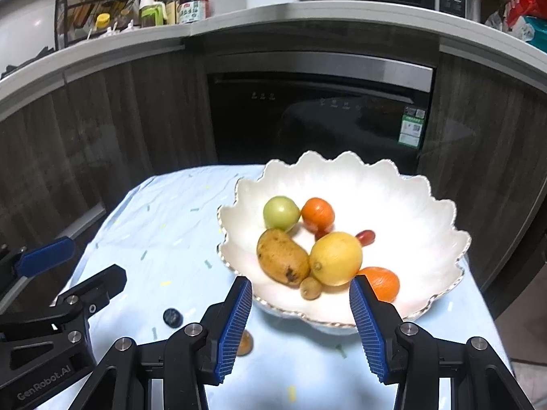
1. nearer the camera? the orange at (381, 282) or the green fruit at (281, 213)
Pretty sure it's the orange.
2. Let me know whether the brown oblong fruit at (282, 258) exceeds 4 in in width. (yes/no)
no
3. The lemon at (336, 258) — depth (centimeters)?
Looks like 22.9 cm.
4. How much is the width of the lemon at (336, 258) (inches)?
It measures about 2.0 in.
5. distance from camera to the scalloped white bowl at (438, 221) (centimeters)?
Close to 28.4 cm.
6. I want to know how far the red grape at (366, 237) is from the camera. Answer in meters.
Depth: 0.304 m.
